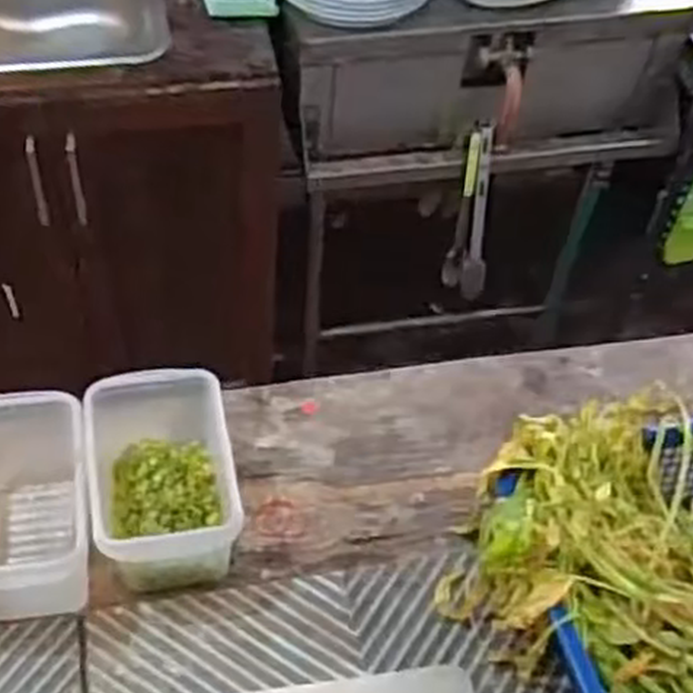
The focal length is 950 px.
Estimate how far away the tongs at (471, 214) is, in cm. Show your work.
Endpoints: (479, 127), (468, 303)
Real size ≈ 27.5 cm
Size in pixels = √((479 - 468)² + (303 - 127)²) = 176 px
Depth = focal length · real size / size in pixels = 950 · 27.5 / 176 = 148.4 cm
